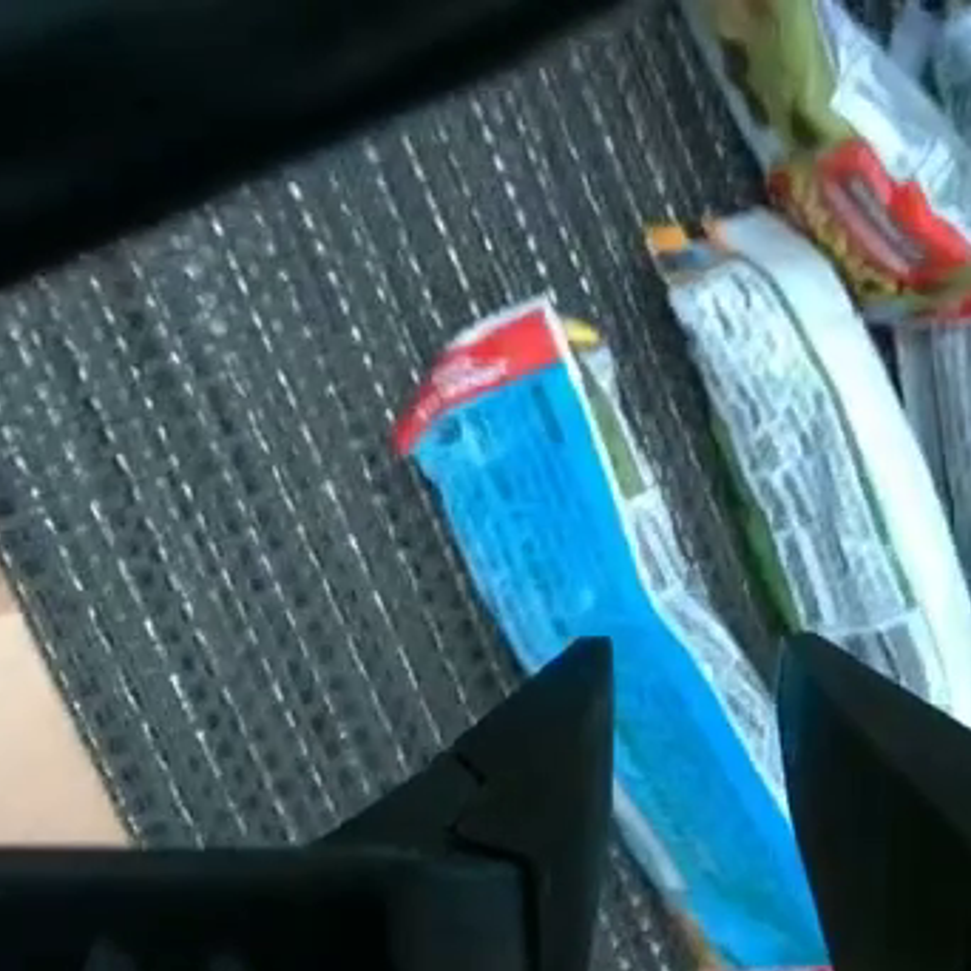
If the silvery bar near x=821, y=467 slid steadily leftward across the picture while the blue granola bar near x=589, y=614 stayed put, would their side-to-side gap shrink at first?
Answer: Yes
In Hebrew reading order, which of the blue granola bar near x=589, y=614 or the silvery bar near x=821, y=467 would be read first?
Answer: The silvery bar
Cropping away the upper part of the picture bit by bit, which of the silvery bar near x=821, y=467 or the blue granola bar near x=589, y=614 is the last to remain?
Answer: The blue granola bar
